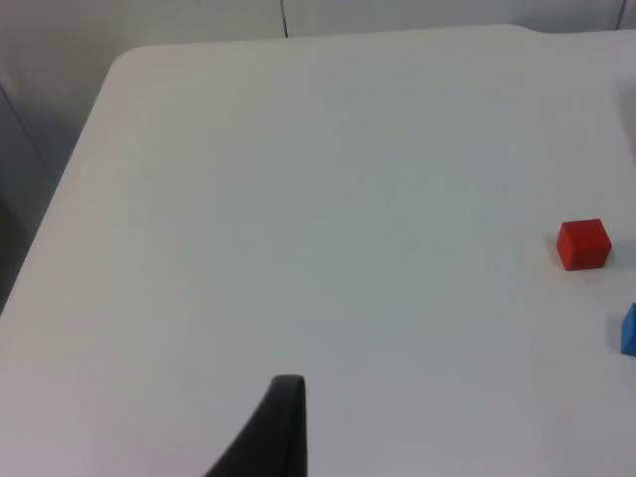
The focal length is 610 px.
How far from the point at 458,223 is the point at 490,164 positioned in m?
0.083

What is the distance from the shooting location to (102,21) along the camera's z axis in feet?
2.455

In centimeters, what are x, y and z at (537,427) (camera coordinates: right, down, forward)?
(14.4, 11.9, 41.1)

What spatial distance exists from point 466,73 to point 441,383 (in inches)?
15.23

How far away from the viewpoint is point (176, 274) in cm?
52.2

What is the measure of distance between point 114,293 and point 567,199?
401 mm

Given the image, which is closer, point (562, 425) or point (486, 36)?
point (562, 425)

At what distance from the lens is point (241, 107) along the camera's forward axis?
0.673 meters

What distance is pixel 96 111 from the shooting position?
68.9 cm

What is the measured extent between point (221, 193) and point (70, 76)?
363 millimetres

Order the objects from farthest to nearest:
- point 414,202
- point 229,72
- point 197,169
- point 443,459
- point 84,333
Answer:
point 229,72 > point 197,169 > point 414,202 > point 84,333 > point 443,459

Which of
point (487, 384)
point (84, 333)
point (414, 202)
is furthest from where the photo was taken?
point (414, 202)

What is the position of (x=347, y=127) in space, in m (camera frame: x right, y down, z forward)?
(0.026, -0.127, 0.636)

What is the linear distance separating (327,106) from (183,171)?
0.563 ft

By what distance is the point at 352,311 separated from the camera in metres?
0.484

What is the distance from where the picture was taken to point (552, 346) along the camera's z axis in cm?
45.0

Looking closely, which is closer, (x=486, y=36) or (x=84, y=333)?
(x=84, y=333)

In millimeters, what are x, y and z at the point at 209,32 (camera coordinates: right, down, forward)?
(-139, -268, 756)

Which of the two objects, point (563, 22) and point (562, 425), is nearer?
point (562, 425)

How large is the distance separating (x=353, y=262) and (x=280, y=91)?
0.264m

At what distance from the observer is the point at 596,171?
56.4 cm

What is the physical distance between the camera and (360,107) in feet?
2.152

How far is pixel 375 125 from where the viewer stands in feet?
2.079
